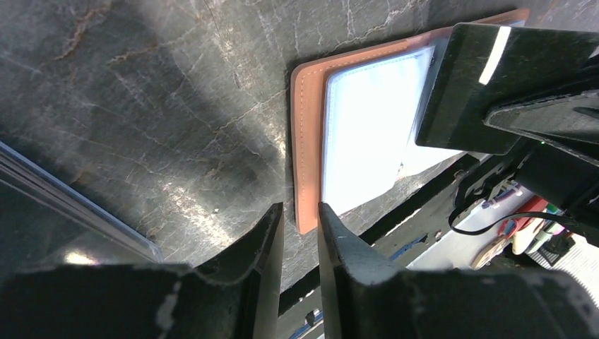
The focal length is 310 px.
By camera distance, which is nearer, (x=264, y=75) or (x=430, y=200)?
(x=264, y=75)

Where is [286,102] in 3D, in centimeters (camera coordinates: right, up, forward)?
(-0.8, 2.9, 12.8)

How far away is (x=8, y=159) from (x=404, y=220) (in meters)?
0.267

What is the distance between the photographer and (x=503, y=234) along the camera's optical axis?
22.86 inches

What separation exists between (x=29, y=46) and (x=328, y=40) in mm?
92

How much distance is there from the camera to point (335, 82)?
122mm

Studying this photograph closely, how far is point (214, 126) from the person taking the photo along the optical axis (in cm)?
11.6

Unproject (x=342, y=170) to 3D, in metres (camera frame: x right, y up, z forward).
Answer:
(0.020, 0.000, 0.162)

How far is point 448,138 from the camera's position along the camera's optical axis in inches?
7.11

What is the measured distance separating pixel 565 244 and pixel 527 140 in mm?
3751

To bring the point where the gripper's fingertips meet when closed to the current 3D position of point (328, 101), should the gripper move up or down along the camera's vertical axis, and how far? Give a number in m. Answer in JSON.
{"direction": "up", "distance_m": 0.047}

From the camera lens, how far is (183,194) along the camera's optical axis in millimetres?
127

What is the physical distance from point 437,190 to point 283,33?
230 millimetres

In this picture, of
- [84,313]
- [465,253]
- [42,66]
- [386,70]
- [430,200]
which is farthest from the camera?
[465,253]

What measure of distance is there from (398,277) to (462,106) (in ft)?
0.509

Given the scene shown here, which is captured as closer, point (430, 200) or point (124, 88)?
point (124, 88)

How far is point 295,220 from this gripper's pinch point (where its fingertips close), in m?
0.038

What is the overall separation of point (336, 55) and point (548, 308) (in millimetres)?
111

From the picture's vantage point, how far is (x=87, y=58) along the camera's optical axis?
0.269 feet

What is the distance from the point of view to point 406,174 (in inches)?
8.63

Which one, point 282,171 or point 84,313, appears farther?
point 282,171

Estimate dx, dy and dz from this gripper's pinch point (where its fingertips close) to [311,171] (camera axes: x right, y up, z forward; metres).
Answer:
(0.005, 0.018, 0.005)

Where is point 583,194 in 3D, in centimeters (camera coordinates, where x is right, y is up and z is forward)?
(26.0, -2.2, 28.3)

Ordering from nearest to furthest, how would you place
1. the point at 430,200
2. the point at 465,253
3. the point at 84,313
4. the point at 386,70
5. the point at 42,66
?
1. the point at 84,313
2. the point at 42,66
3. the point at 386,70
4. the point at 430,200
5. the point at 465,253

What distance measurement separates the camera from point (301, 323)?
295 millimetres

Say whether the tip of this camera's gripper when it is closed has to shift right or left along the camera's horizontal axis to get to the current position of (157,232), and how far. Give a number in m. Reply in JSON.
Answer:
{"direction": "left", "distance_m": 0.062}

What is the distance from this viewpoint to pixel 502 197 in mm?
418
